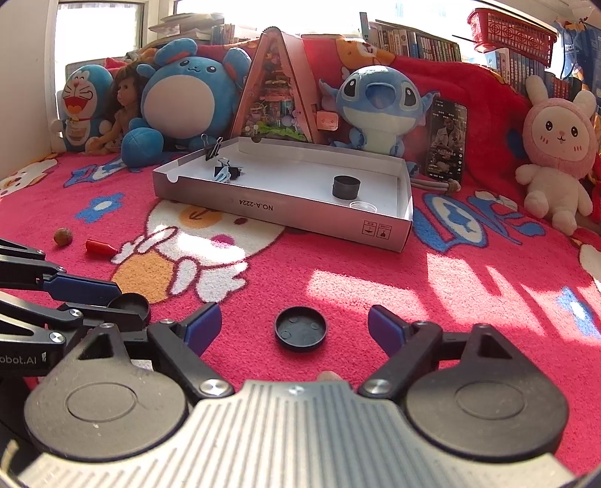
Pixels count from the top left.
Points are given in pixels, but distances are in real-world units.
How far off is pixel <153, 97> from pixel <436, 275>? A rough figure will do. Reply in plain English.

They're about 21 inches apart.

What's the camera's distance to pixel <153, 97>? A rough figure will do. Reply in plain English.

Roughly 17 inches.

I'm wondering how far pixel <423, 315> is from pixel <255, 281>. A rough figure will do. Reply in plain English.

I'd say 5 inches.

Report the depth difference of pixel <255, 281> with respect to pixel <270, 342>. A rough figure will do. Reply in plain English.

Just about 2 inches.

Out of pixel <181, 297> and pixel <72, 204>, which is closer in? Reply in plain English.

Pixel <181, 297>.

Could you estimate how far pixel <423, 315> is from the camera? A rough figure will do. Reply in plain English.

Somewhere near 7 inches.

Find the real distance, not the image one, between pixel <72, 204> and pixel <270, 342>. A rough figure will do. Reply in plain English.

Around 14 inches.

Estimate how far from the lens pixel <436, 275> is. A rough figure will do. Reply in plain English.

9 inches.

